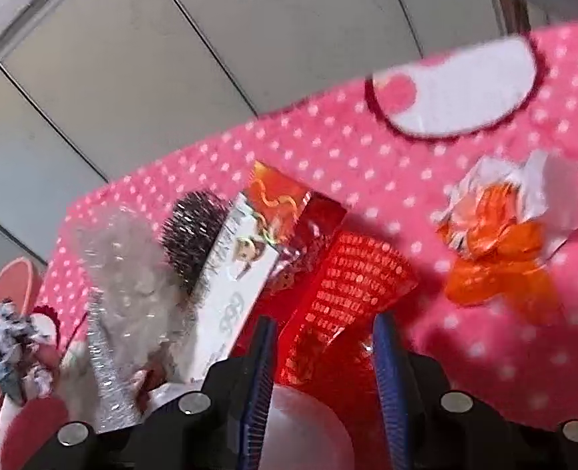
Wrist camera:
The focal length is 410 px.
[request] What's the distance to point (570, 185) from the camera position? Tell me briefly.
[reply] 129 mm, roughly.
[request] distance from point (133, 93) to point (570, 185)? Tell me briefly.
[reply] Looks like 848 mm.
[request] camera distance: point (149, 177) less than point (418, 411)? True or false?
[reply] False
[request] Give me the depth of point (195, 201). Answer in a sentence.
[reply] It's about 191 mm away.
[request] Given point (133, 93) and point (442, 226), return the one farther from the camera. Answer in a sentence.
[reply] The more distant is point (133, 93).
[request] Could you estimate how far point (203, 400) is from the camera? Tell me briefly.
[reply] 81 mm from the camera.
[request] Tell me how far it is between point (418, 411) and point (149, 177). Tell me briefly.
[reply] ~317 mm
